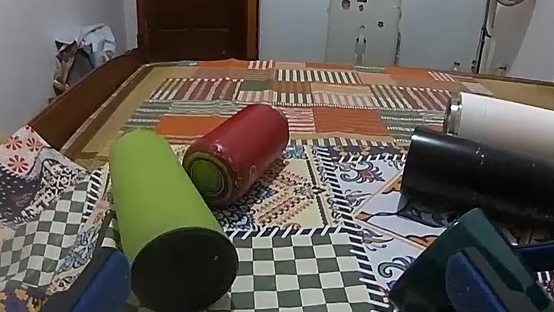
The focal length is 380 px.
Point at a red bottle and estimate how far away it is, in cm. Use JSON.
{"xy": [239, 154], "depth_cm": 30.3}
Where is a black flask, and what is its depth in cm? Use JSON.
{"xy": [499, 182], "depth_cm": 27.1}
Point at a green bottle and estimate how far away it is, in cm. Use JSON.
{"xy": [163, 213], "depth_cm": 20.2}
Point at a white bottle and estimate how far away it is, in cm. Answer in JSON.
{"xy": [511, 124], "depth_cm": 31.8}
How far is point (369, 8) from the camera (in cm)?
175.4
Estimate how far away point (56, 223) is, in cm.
30.6
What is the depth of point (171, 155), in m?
0.292
